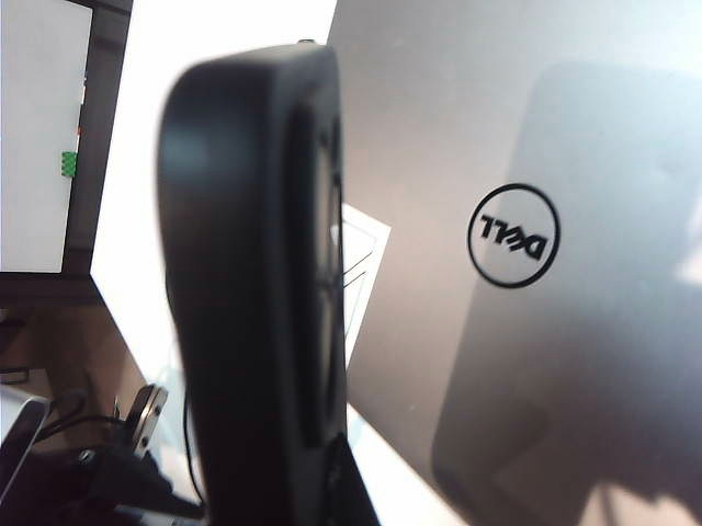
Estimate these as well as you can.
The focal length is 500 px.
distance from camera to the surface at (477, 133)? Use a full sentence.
The picture puts the surface at (477, 133) at a depth of 206 millimetres.
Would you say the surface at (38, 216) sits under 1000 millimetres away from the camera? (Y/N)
N
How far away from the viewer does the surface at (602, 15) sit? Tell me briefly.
The depth of the surface at (602, 15) is 168 millimetres.
